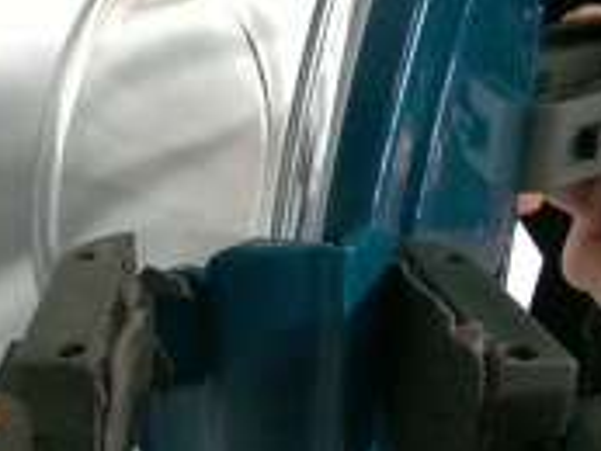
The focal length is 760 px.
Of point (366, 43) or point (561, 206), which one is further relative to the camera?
point (561, 206)

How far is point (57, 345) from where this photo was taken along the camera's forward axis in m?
0.07

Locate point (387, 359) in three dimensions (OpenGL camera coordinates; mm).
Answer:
(11, -18, -102)

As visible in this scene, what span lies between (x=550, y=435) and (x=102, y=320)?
0.05 meters

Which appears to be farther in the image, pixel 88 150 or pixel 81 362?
pixel 88 150

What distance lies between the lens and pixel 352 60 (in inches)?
4.05

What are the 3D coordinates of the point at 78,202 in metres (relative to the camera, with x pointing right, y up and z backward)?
(-0.047, 0.005, -0.155)

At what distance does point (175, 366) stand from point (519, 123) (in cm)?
12.4

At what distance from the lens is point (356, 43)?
10.3 cm

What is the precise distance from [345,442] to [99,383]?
3.8 cm

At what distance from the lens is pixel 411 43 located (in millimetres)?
101

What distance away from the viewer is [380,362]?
103 mm

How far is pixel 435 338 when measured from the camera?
0.09m

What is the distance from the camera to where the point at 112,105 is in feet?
0.52

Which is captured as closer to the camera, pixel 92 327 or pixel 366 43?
pixel 92 327

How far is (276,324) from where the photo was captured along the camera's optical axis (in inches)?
3.76

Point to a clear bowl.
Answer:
(203, 81)

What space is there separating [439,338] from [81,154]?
0.10 m
